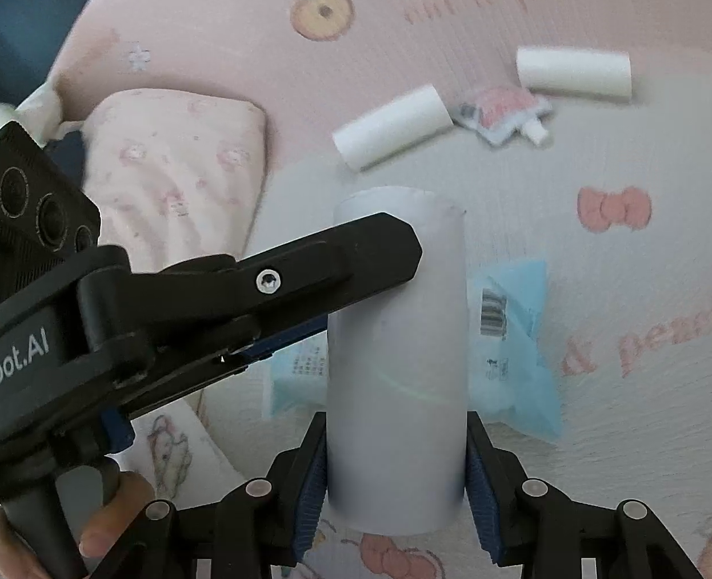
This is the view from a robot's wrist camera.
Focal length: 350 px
Is the gap between the camera and the point at [464, 44] smaller than 60 cm? Answer yes or no. yes
What's the distance to the point at [477, 364] from the camera position? Tell me briefly. 15.1 cm from the camera.
Work out how far the point at [574, 133] is from the camera's viewpoint. Tell me briefly. Looks like 21.0 cm.
is the camera less than 10 cm away from the point at [303, 519]
Answer yes or no. yes
How far does the camera sit from the point at [267, 175]? Tell me briefly. Approximately 40.4 cm.
The point at [539, 438] is how far from the camera? Answer in a sentence. That's 13.6 cm.
In this picture, how far from the camera is the point at [403, 544]? Answer in a sentence. I'd say 15.8 cm.
how far away is the point at [303, 519] from the point at [403, 544]
Tell me briefly. ~13.4 cm
